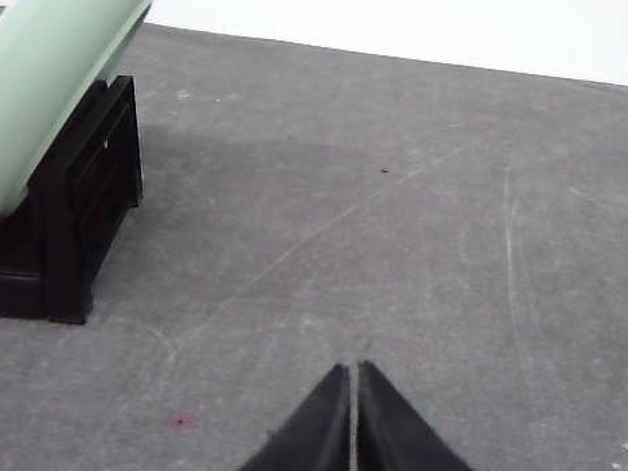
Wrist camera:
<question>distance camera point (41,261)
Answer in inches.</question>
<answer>10.9 inches</answer>
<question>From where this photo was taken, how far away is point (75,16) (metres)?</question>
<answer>0.217 metres</answer>
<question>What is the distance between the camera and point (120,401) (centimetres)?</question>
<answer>25.7 centimetres</answer>
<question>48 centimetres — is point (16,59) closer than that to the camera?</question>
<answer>Yes</answer>
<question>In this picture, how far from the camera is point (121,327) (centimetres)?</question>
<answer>29.3 centimetres</answer>
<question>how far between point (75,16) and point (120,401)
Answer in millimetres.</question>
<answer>149 millimetres</answer>
